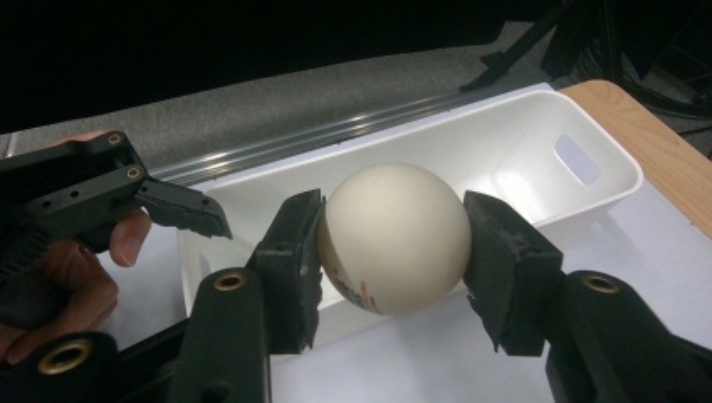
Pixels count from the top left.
The distance between the camera and pixel (79, 230) comes out to 16 cm.
Pixel (385, 61) lies at a distance from pixel (115, 29) of about 93 cm.
Relative to the camera, pixel (209, 172) sits at a depth of 120 cm.
The camera is separated from pixel (94, 39) by 103 cm.
